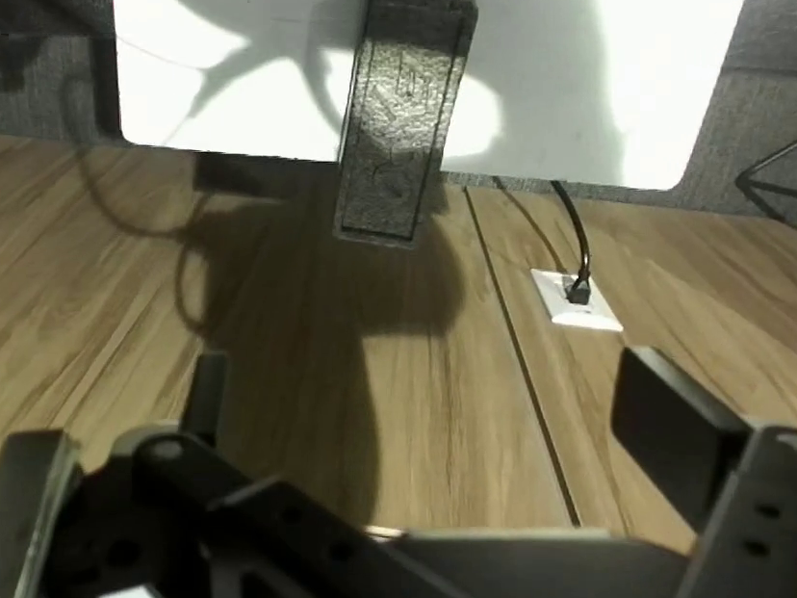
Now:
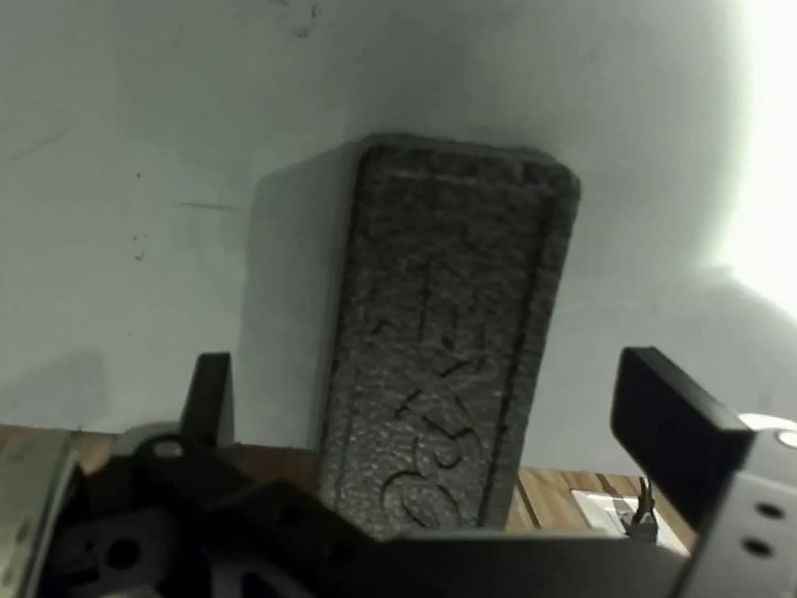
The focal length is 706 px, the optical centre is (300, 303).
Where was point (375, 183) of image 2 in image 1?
[377, 8]
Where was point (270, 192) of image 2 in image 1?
[320, 12]
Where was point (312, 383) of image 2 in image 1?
[339, 123]
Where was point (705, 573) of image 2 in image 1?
on the gripper
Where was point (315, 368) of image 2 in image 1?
[341, 114]
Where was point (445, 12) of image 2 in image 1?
out of view
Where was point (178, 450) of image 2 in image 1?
on the gripper
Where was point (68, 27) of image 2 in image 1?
out of view
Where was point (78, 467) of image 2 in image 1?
on the gripper
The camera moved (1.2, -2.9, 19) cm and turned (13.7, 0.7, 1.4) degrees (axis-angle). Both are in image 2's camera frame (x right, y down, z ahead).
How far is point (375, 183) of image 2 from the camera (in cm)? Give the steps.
Same point in image 1: (377, 8)
Lens distortion: small
With the camera's turn undone = (377, 8) rotated by (-13.7, -0.7, -1.4) degrees = (359, 190)
Shift in x = 359 - 375 = -16 px
Pixels from centre = 359 - 300 = 59 px
Depth = (focal length * move right - pixels from centre * move ahead) / shift = (706 * 1.2 - 59 * 19) / (-16) = (847.2 - 1121) / (-16) = -273.8 / (-16) = 17.1 cm
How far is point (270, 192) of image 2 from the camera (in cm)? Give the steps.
Same point in image 1: (320, 12)
Lens distortion: small
With the camera's turn undone = (320, 12) rotated by (-13.7, -0.7, -1.4) degrees = (306, 195)
Shift in x = 306 - 270 = 36 px
Pixels from centre = 306 - 300 = 6 px
Depth = (focal length * move right - pixels from centre * move ahead) / shift = (706 * 1.2 - 6 * 19) / 36 = (847.2 - 114) / 36 = 733.2 / 36 = 20.4 cm
